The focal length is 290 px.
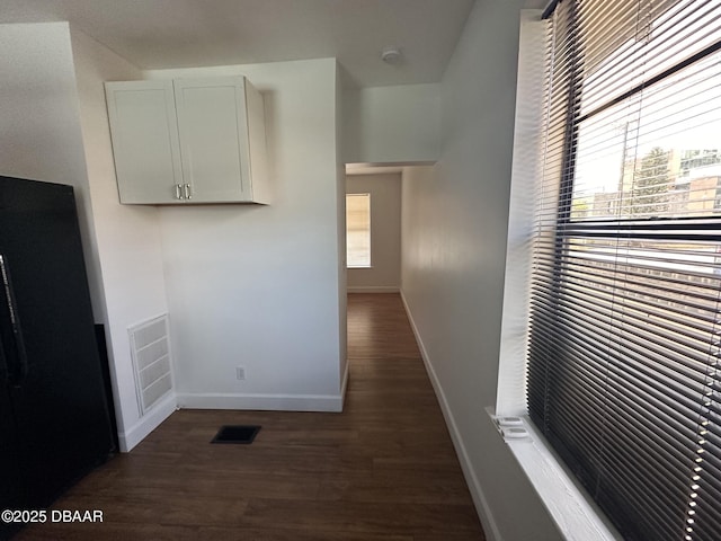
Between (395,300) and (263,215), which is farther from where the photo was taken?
(395,300)

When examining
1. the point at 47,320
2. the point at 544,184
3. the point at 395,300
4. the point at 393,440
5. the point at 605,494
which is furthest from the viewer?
the point at 395,300

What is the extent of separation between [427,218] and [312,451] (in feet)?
8.00

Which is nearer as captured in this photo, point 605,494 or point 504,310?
point 605,494

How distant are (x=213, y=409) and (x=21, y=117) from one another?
2432 millimetres

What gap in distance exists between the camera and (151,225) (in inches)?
93.0

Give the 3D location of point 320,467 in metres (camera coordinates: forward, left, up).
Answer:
(1.96, 0.27, -1.31)

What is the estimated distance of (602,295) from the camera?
90 centimetres

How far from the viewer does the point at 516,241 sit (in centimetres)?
124

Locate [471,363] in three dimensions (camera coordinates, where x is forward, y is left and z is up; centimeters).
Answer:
(174, -66, -55)

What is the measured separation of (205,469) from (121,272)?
4.84ft

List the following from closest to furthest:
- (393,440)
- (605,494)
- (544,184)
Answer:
(605,494)
(544,184)
(393,440)

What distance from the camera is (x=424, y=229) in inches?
137

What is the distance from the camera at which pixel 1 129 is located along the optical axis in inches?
70.4

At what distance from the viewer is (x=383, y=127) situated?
2.75 m

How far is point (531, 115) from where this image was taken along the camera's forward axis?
1159mm

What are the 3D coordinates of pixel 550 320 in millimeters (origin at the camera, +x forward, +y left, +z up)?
(1145, -740, -195)

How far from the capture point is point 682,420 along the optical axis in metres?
0.65

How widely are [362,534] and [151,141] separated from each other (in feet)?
8.96

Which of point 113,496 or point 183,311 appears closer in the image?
point 113,496

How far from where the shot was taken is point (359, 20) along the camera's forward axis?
1.76m

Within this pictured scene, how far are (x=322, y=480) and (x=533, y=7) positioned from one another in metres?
2.58

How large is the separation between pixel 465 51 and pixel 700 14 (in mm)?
1463
